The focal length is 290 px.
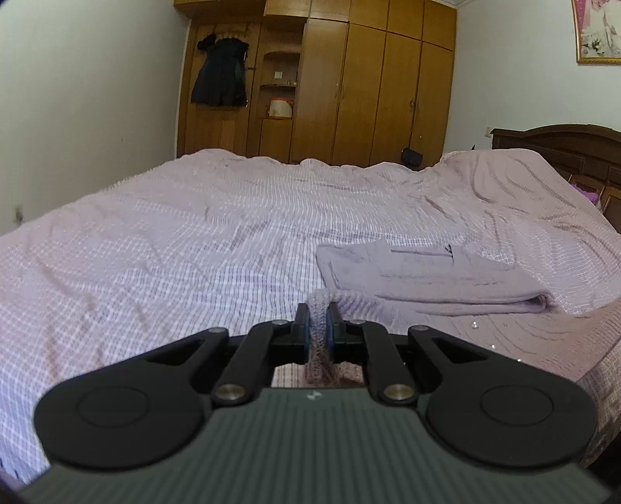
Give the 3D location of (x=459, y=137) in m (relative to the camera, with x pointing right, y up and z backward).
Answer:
(1.738, 1.382, -2.961)

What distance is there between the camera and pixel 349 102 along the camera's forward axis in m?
3.003

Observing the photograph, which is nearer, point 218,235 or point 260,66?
point 218,235

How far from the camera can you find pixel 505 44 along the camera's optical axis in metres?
1.912

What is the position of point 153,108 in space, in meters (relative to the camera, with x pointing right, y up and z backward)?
(-1.873, 1.693, -2.723)

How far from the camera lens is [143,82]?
7.779ft

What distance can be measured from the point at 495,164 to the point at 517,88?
4.595ft

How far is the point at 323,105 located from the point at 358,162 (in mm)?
794

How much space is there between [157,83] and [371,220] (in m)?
3.363

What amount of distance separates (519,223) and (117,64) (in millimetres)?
3278

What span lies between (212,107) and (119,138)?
148.4 centimetres

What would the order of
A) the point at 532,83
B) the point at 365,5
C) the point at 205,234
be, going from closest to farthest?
the point at 205,234 < the point at 532,83 < the point at 365,5

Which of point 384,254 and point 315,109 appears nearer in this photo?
point 384,254

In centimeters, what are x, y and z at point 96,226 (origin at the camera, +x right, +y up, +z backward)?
(-47.1, 5.8, -50.0)

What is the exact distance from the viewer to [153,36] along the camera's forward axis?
2255 mm

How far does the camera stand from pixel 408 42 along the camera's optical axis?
2758 millimetres

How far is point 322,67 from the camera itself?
2.838m

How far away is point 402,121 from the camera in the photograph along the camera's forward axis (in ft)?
10.188

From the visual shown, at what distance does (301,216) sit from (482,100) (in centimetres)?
302.7

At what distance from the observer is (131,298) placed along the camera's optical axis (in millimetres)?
329

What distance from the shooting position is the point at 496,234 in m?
0.809

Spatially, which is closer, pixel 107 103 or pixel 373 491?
pixel 373 491

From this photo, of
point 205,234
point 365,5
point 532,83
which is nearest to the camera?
point 205,234
